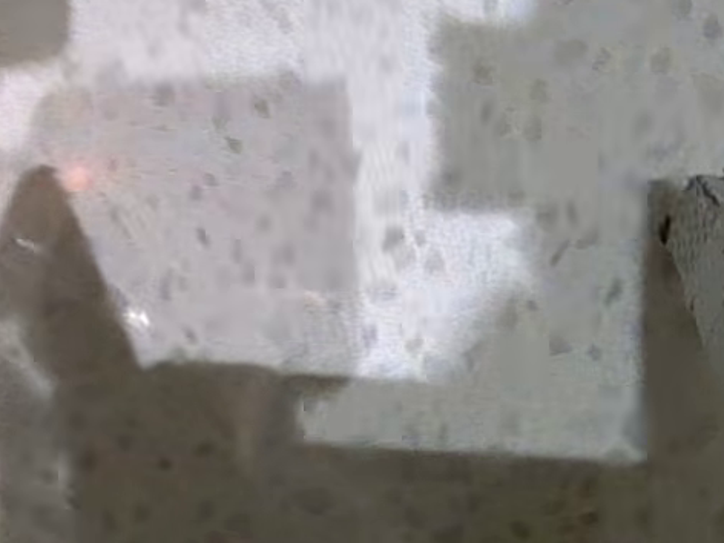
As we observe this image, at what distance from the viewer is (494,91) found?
141 mm

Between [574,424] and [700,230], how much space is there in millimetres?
28

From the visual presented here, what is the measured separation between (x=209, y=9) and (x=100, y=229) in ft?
0.121

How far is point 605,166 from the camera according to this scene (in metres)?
0.137

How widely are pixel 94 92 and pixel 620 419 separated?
0.087m

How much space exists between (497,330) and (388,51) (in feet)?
0.138

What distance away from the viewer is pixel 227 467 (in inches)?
5.29

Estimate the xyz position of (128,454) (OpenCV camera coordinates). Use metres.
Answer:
(-0.033, 0.026, 0.136)

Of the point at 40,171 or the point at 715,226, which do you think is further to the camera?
the point at 40,171

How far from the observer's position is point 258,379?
136 mm

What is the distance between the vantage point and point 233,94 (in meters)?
0.144

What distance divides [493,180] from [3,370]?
2.91 inches

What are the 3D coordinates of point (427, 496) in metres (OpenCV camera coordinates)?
(0.008, 0.029, 0.131)

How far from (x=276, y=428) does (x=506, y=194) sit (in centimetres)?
4.4

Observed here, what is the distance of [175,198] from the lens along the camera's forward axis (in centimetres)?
14.2

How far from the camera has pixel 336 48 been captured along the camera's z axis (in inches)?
5.67

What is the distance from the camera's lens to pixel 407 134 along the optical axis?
0.461 ft

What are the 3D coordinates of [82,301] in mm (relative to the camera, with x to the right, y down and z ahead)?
(-41, 4, 140)

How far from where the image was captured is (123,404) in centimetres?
13.7

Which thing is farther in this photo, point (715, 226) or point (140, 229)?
point (140, 229)
